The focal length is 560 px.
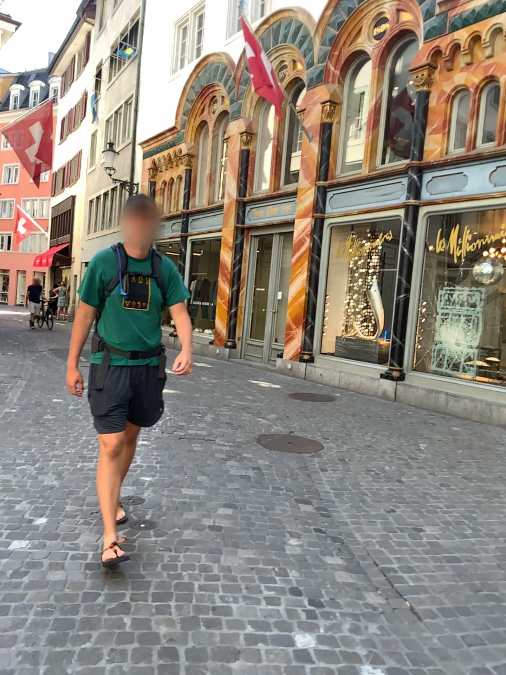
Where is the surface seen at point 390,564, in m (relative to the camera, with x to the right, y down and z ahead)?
(0.76, 1.28, 3.14)

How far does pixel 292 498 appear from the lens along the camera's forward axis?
4.07 meters

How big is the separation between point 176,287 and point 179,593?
1.58m

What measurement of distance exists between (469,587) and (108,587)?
1837 millimetres

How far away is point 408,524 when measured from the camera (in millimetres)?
3750

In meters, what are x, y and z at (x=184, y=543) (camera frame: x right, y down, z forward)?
(-0.39, 1.15, 3.11)

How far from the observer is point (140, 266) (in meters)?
3.07

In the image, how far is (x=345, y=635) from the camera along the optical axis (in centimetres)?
241

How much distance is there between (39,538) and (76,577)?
0.52m

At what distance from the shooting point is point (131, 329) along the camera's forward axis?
10.1 ft

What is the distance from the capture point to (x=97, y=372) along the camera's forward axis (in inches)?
119

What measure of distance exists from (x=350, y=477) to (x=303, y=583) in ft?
6.40

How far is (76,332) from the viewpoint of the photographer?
3.11 meters

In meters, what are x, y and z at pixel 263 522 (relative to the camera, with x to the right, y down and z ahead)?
(0.06, 1.18, 3.56)

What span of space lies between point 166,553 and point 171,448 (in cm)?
205

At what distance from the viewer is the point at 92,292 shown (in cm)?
302

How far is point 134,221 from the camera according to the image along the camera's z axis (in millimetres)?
2902
